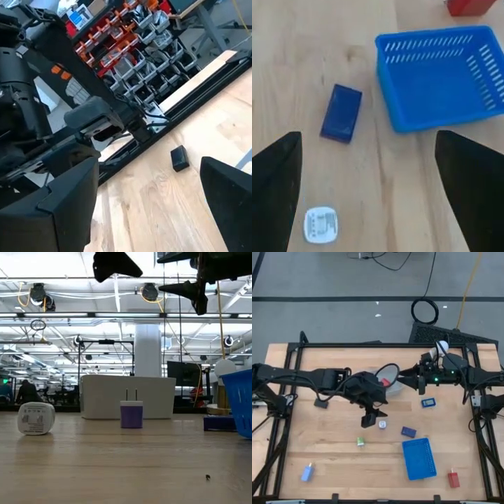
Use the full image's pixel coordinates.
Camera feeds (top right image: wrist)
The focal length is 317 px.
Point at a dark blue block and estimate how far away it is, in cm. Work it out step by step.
Pixel: (341, 112)
Endpoints: (334, 140), (349, 88)
Size in pixels = sqrt((349 - 334)**2 + (140 - 88)**2) = 54 px
Actual size ~ 6.3 cm
Distance from the camera = focal length * actual size / size in pixels = 317 * 6.3 / 54 = 37.0 cm
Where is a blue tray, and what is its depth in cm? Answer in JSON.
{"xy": [448, 81], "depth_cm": 40.9}
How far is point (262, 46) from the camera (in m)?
0.395
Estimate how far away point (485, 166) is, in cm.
7.7
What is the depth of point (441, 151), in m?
0.103
